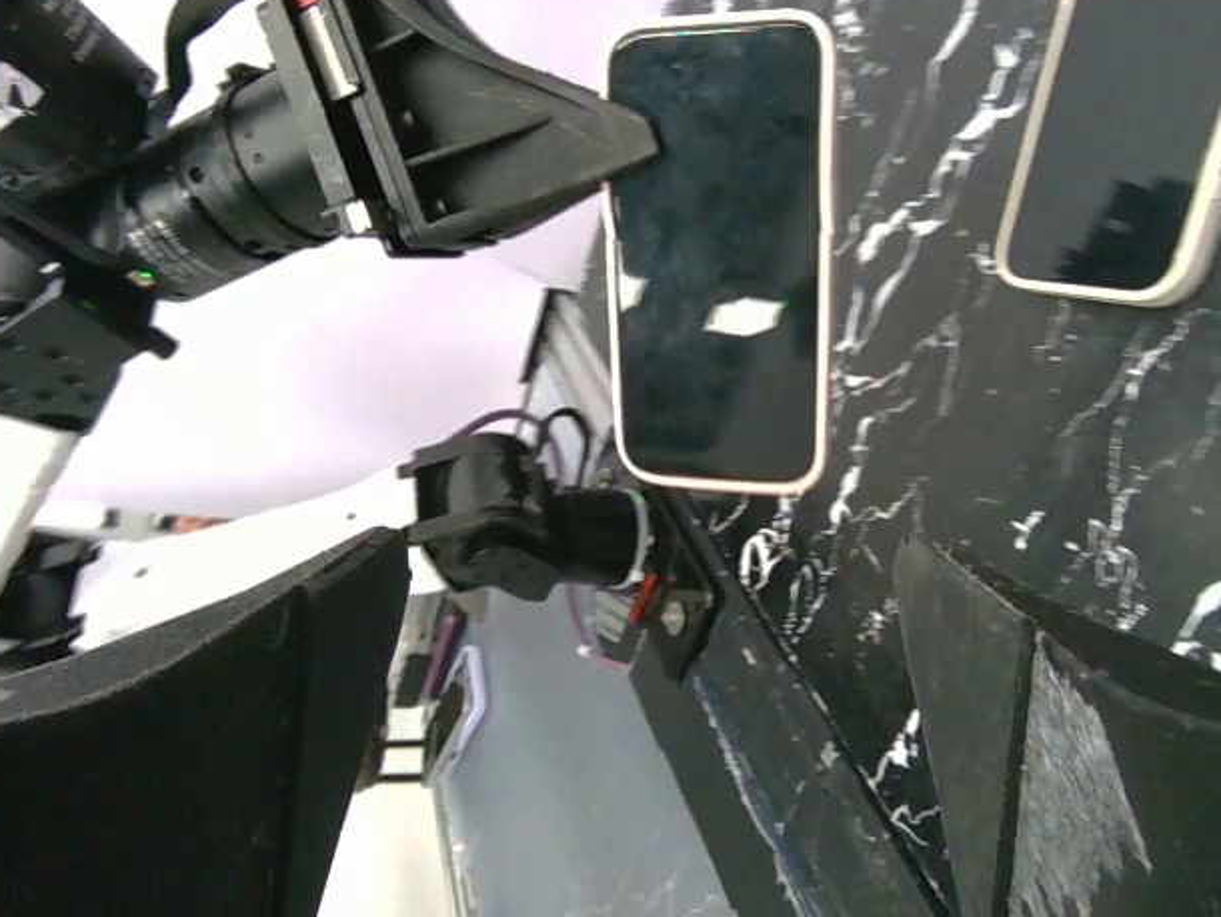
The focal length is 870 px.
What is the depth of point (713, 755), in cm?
46.8
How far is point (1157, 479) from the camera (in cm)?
26.5
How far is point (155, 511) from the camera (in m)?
0.767
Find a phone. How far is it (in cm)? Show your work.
Location: (719, 215)
Edge pixels: (719, 17), (719, 491)
Size in pixels = 491 − 17 = 474 px
Physical size ≈ 14.9 cm
Distance from the camera = focal length × physical size ÷ size in pixels = 870 × 14.9 ÷ 474 = 27.3 cm
